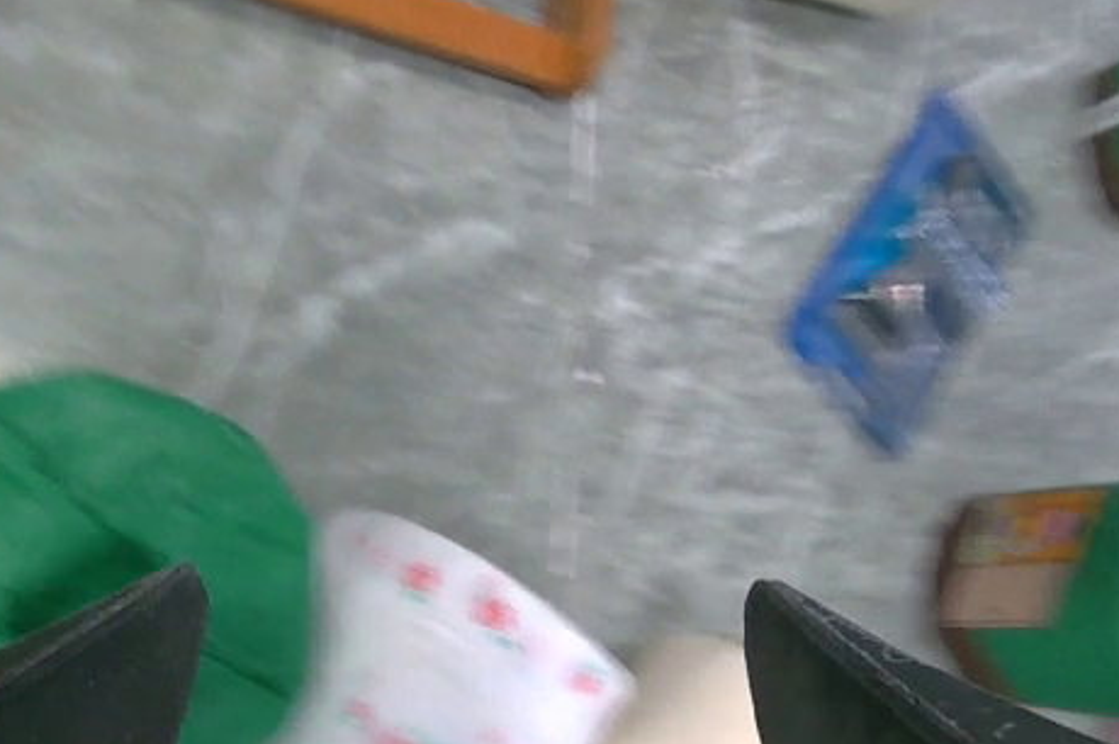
(1) If you stuck a marker halfway between the green roll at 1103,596 and the blue packet at 908,285, which side of the marker would the green roll be on, right or left?
Solution: right
(2) To move the blue packet at 908,285 onto the spot of the green roll by the shortest path, which way does it go in the image, right or left?
Solution: right
(3) Scanning the photo bottom row first and moving up, which gets encountered earlier, the green roll or the blue packet at 908,285?
Solution: the green roll
(4) If the photo were a map with north at the top, would the blue packet at 908,285 be north of the green roll?
Solution: yes
